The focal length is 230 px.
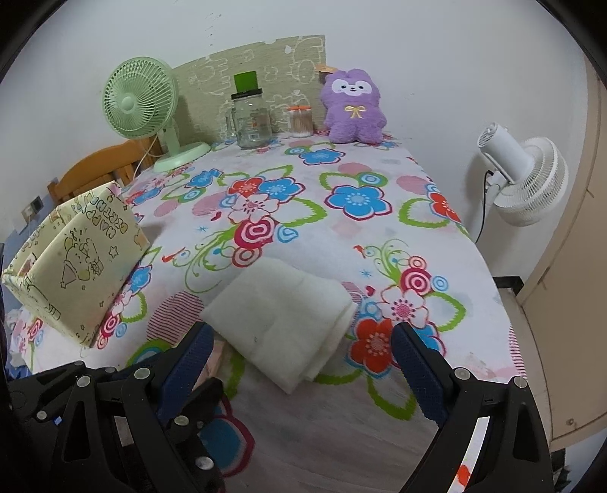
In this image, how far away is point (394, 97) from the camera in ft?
1.56

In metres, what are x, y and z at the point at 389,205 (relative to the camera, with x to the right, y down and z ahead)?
(0.104, -0.064, 0.259)

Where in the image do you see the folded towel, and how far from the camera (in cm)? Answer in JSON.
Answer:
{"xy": [280, 322], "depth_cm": 13.8}

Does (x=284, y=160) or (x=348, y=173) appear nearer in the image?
(x=348, y=173)

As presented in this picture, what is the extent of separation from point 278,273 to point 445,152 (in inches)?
26.82

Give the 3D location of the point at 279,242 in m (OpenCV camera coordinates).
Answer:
(-0.022, -0.017, 0.228)

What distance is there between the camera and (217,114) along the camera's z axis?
0.56 meters

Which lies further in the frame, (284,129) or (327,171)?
(284,129)

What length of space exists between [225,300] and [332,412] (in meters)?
0.10

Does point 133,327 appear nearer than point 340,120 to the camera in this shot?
Yes

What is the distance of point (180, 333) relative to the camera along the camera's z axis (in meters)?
0.16

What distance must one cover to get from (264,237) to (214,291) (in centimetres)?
7.7

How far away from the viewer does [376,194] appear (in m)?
0.28

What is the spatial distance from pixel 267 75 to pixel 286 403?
26.79 inches

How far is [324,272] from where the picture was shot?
0.634 feet

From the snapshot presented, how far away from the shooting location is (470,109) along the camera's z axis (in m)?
0.44

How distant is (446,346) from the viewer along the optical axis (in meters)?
0.13

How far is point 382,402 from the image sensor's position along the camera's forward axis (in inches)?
4.45
